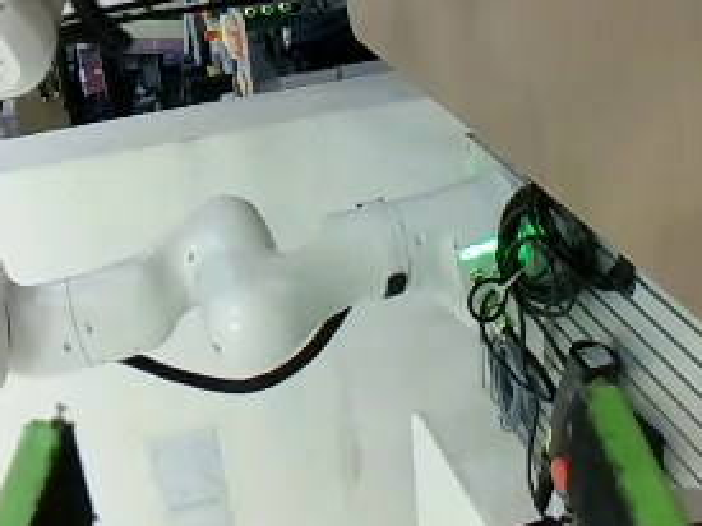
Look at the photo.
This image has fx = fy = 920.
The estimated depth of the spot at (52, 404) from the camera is 2.3 m.
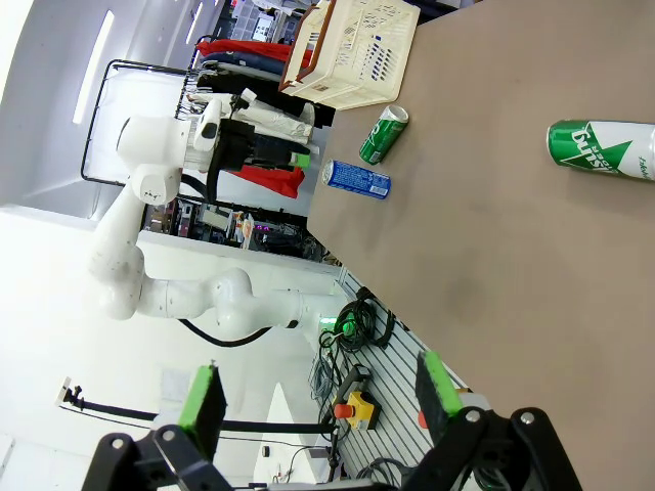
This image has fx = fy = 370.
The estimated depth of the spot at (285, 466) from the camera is 1.1 m.
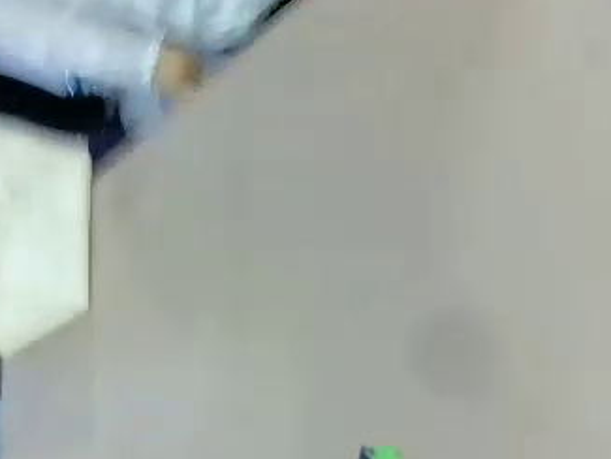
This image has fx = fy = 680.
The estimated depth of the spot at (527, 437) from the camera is 0.4 m.
